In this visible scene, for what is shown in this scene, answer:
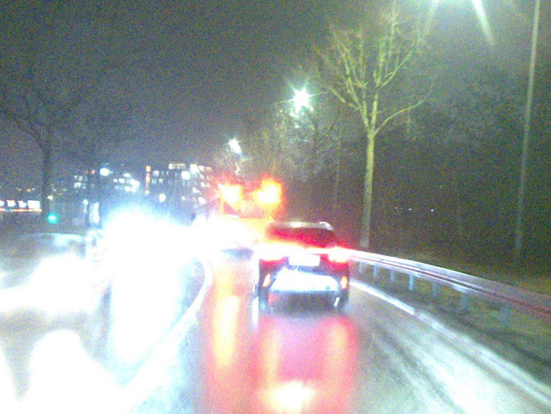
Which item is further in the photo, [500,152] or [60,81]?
[500,152]

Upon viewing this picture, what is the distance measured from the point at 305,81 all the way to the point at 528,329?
15521mm

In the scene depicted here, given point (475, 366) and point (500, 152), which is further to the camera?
point (500, 152)

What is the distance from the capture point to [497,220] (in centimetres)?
4116

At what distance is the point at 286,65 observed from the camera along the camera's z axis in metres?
24.1

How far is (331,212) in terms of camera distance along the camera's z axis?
40.8 feet

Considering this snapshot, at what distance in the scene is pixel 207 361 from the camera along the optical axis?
8.21 metres

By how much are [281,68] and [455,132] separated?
54.3ft

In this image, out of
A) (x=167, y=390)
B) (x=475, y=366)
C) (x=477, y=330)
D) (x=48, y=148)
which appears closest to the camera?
(x=167, y=390)

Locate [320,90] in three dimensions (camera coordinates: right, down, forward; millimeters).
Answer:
(1544, -3744, 24485)

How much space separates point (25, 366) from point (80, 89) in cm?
1337

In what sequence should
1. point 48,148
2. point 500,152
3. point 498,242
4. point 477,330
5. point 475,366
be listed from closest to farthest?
point 475,366 < point 477,330 < point 48,148 < point 498,242 < point 500,152

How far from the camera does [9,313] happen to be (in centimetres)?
1118

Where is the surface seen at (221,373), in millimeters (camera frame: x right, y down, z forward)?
(-563, 1661, 7569)

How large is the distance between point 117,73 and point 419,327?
1615 centimetres

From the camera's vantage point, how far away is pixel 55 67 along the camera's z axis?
23.4 meters

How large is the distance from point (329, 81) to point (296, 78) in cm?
111

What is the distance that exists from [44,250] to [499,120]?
35.1m

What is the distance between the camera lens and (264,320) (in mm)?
11961

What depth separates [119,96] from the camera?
26075 mm

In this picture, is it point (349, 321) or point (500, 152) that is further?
point (500, 152)

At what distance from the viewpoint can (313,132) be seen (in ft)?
123

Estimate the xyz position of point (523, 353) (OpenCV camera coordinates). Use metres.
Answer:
(2.87, 1.61, 8.13)
